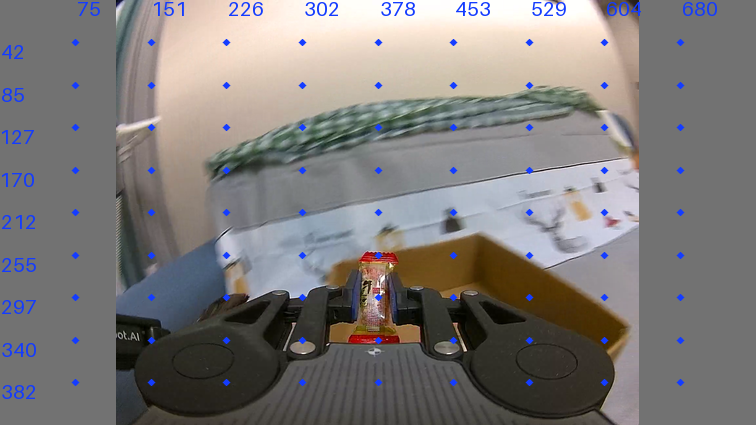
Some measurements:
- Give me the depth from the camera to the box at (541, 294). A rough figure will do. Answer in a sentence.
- The camera sees the box at (541, 294) at a depth of 0.25 m.
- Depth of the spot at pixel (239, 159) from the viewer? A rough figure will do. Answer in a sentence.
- The camera sees the spot at pixel (239, 159) at a depth of 0.60 m.
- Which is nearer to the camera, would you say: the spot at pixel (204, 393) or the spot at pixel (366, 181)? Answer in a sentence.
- For the spot at pixel (204, 393) versus the spot at pixel (366, 181), closer to the camera is the spot at pixel (204, 393).
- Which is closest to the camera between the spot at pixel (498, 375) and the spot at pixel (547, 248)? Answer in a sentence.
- Between the spot at pixel (498, 375) and the spot at pixel (547, 248), the one that comes first in depth is the spot at pixel (498, 375).
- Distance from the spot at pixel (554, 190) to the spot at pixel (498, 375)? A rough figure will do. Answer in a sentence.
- distance from the spot at pixel (498, 375) to the spot at pixel (554, 190) is roughly 0.78 m
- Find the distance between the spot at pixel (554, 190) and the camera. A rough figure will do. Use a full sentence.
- The distance from the camera to the spot at pixel (554, 190) comes out to 0.60 m.
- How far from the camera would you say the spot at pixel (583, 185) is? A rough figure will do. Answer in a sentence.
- The spot at pixel (583, 185) appears at a camera distance of 0.60 m.
